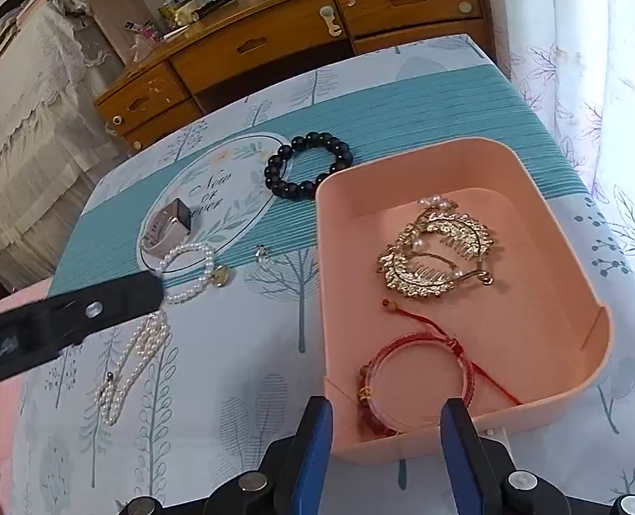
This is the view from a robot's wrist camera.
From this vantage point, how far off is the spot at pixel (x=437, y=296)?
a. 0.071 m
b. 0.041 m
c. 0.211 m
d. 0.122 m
c
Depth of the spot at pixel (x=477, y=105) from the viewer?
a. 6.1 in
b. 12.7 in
b
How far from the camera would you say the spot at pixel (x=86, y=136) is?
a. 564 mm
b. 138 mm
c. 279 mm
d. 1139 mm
d
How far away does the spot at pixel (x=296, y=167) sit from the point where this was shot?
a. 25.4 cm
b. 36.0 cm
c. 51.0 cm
b
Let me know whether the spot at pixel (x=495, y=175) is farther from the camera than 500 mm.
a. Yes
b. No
b
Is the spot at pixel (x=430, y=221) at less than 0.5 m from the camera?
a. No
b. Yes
b
